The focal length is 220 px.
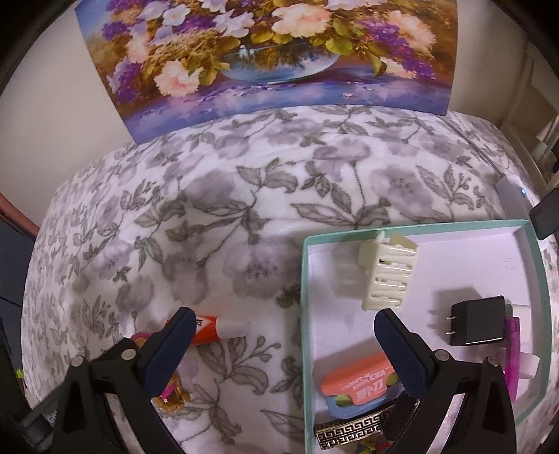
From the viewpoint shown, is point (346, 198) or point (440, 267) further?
point (346, 198)

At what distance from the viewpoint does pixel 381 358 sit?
12.5 cm

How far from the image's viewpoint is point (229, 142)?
0.873 feet

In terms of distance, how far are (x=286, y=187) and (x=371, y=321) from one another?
0.153 metres

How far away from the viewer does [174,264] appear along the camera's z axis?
0.667ft

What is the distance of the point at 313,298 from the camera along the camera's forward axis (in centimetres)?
16.9

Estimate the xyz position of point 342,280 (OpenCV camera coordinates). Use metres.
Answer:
(0.049, 0.028, 0.171)

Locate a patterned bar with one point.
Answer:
[349,433]

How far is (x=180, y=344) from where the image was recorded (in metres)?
0.085

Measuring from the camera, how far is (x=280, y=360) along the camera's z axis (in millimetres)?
156

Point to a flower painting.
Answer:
[266,52]

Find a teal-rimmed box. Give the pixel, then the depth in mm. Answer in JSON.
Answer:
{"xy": [304, 279], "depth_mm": 150}

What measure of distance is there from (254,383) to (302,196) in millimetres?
180

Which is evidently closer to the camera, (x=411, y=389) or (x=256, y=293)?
(x=411, y=389)

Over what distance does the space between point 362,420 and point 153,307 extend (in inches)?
8.61

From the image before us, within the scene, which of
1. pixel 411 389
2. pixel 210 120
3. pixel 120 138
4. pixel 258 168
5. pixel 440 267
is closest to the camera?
pixel 411 389

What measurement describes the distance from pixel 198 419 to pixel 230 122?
0.385 meters

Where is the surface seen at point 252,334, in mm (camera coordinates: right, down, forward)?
(-26, 74, 167)

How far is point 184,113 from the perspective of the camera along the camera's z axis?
0.287 metres

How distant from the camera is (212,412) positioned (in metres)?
0.141

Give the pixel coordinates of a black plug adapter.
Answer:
[479, 321]
